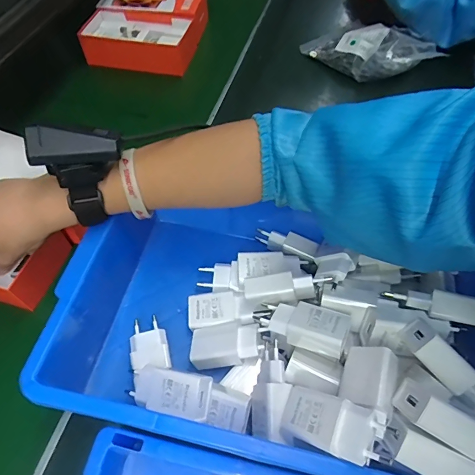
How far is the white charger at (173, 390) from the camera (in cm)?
32.3
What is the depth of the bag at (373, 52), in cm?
62.7
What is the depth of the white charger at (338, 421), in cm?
27.2
